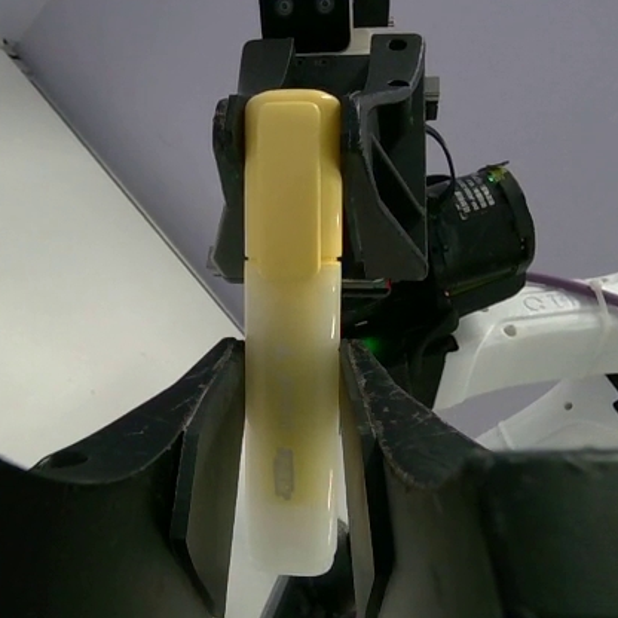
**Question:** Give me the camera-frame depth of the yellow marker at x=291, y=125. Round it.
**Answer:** About 13 cm from the camera.

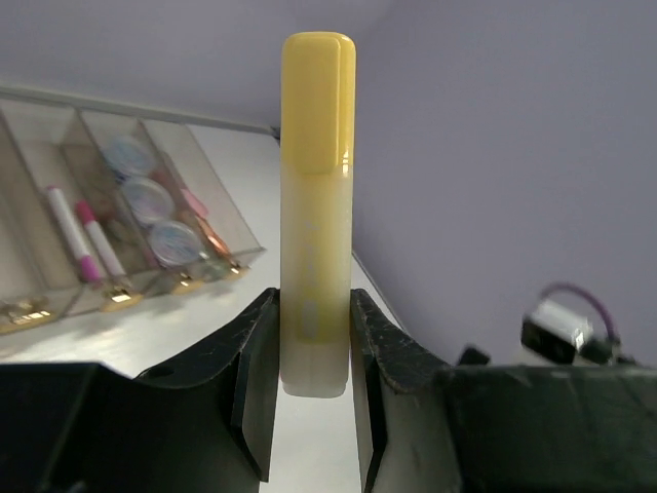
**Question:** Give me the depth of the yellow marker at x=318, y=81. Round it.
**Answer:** About 12 cm from the camera.

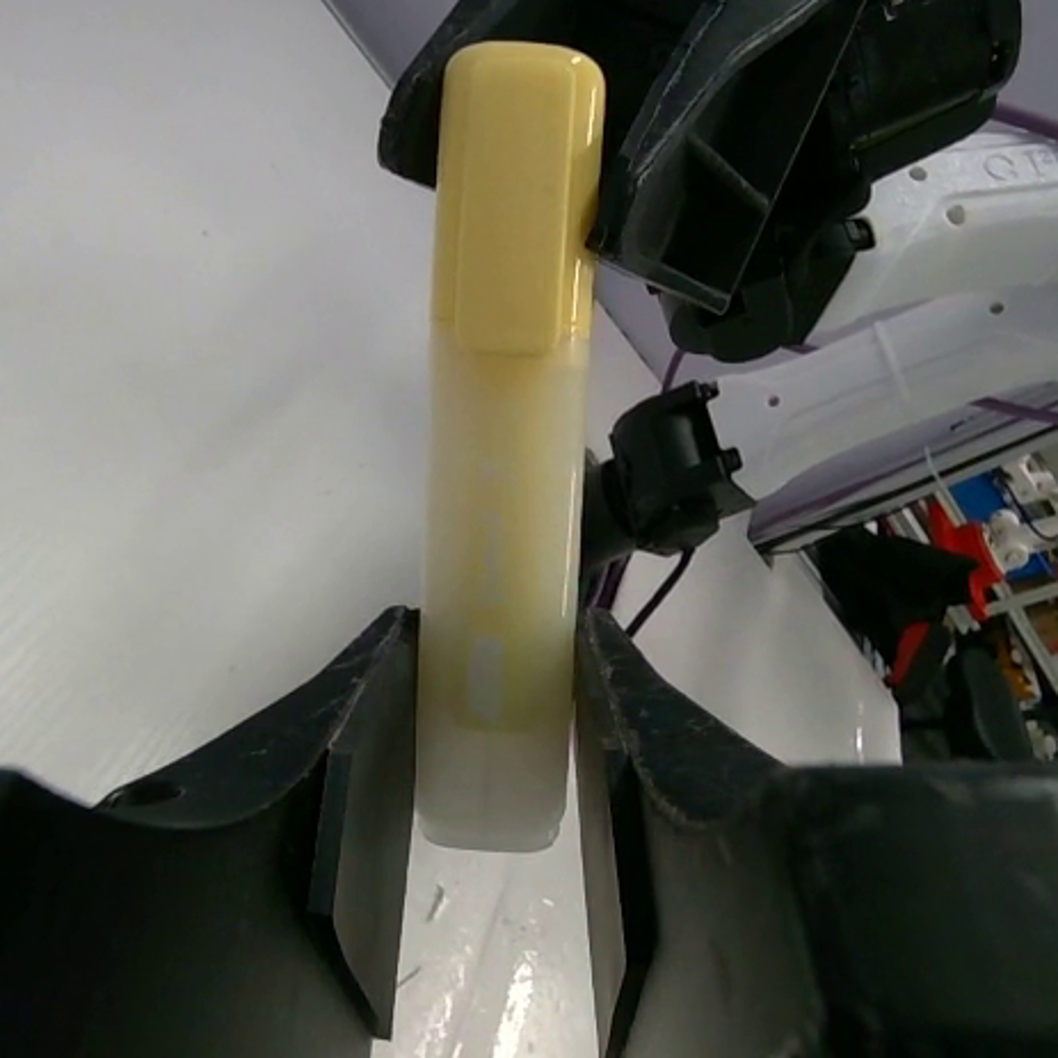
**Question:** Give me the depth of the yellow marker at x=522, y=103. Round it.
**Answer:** About 12 cm from the camera.

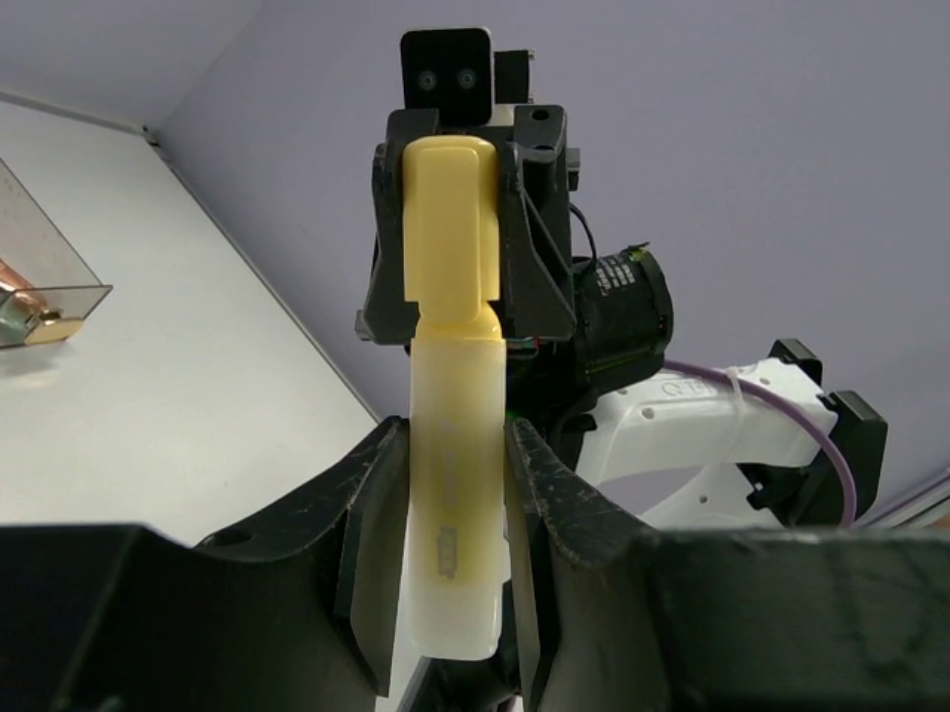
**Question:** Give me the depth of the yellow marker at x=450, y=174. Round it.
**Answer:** About 13 cm from the camera.

